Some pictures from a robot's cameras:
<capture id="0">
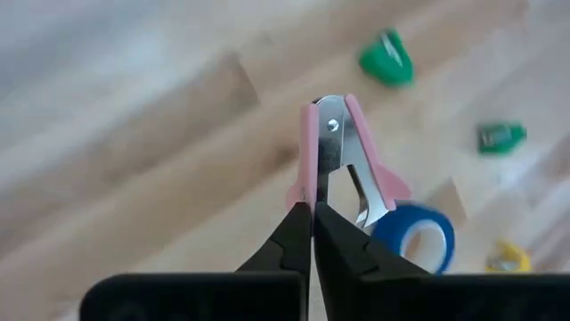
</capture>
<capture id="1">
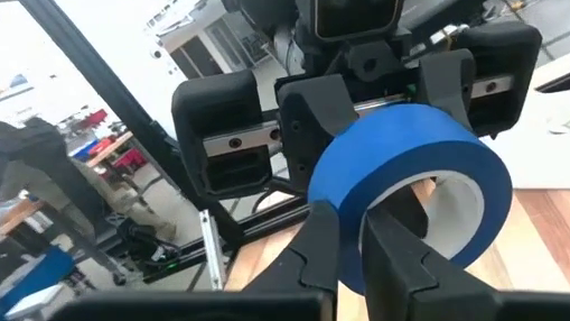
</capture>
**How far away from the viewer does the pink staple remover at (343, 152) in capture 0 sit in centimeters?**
11.0 cm

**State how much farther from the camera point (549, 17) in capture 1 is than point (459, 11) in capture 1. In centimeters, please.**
196.3 cm

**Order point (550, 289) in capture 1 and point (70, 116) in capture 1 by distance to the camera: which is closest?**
point (550, 289) in capture 1

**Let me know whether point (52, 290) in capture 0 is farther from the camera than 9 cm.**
yep

